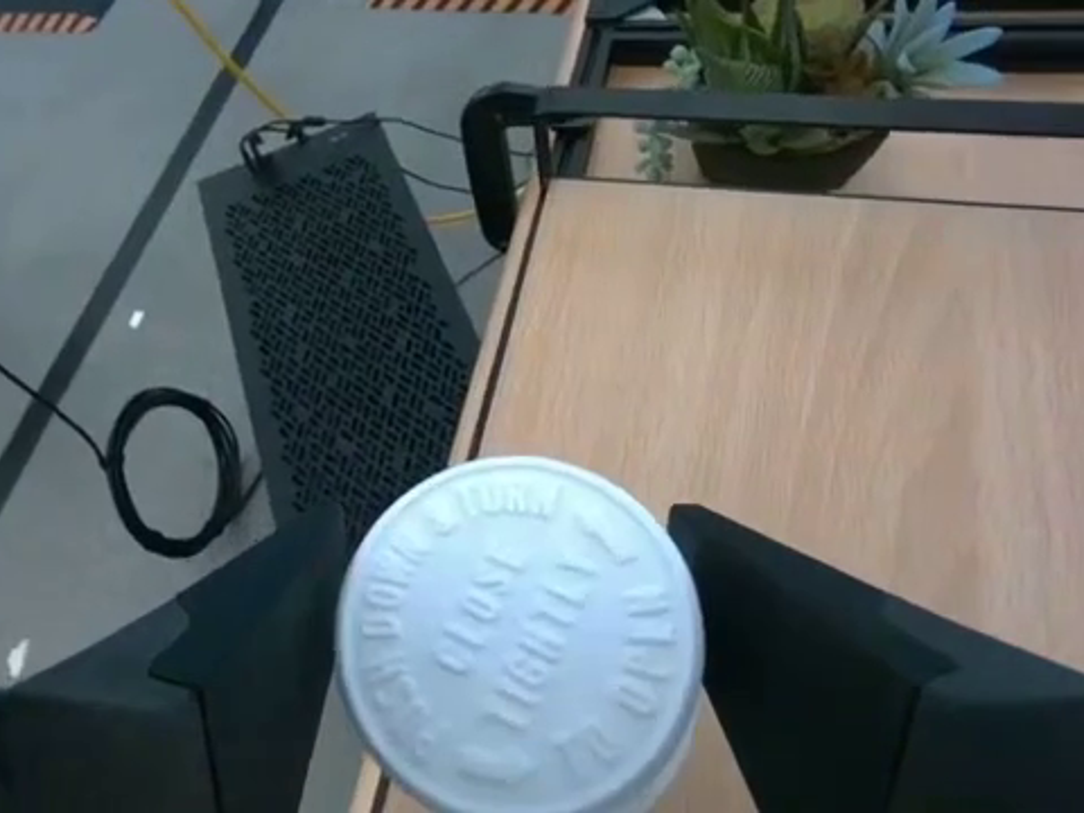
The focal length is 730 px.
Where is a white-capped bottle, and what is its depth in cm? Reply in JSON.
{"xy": [522, 637], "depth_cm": 8.2}
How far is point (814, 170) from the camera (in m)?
0.353
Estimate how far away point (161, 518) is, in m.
1.289
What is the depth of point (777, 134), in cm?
33.5
